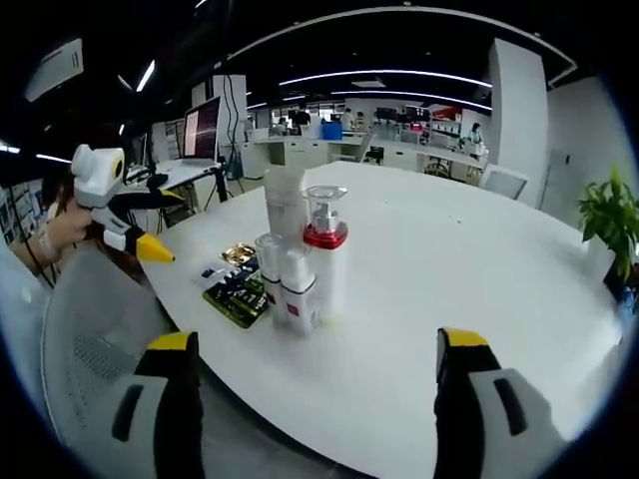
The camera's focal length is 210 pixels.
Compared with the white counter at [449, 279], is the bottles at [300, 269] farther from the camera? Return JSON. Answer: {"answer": false}
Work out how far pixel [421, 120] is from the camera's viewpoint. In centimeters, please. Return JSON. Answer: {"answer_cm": 384.7}
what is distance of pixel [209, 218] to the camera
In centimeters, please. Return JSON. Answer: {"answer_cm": 55.9}
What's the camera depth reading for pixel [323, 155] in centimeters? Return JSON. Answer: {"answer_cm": 266.3}
